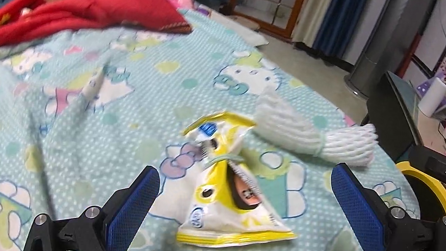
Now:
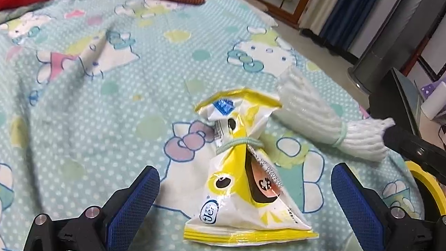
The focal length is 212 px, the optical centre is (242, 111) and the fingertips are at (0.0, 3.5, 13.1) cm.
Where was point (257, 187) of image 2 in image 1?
[240, 196]
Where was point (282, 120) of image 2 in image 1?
[263, 137]
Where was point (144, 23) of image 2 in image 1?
[137, 56]
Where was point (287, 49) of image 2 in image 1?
[271, 69]
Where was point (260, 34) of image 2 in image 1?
[245, 57]
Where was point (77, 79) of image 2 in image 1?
[81, 112]
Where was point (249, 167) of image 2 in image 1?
[231, 179]
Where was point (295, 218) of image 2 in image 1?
[275, 222]
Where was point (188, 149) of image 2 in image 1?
[180, 167]
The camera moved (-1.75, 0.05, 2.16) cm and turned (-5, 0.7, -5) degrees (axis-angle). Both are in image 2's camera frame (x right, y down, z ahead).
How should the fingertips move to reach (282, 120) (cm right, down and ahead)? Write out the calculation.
Same point in image 1: (263, 137)
Lens distortion: small
Without the rotation = (263, 137) rotated by (5, -0.7, 5) degrees = (259, 120)
Shift in x = 259 - 282 = -23 px
Pixels from centre = 259 - 242 = 17 px
Depth = (focal length × move right - pixels from centre × move ahead) / shift = (212 × (-1.75) - 17 × 2.16) / (-23) = (-371 - 36.72) / (-23) = -407.72 / (-23) = 17.7 cm
Right of the camera = (x - centre x) × depth / focal length = (282 - 242) × 17.7 / 212 = 3.3 cm
Down from the camera = (y - centre y) × depth / focal length = (120 - 111) × 17.7 / 212 = 0.8 cm
Offset = (right, down, depth) - fingertips = (3.3, 0.8, 17.7) - (0.0, 3.5, 13.1) = (3.3, -2.7, 4.6) cm
Is that point where the fingertips would close? no
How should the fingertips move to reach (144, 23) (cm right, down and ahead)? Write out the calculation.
Same point in image 1: (137, 56)
Lens distortion: too large to triangulate
Depth ≈ 23.5 cm
Right of the camera ≈ -12.7 cm
Down from the camera ≈ -11.3 cm
Offset = (right, down, depth) - fingertips = (-12.7, -11.3, 23.5) - (0.0, 3.5, 13.1) = (-12.7, -14.8, 10.4) cm
Is that point where the fingertips would close? no
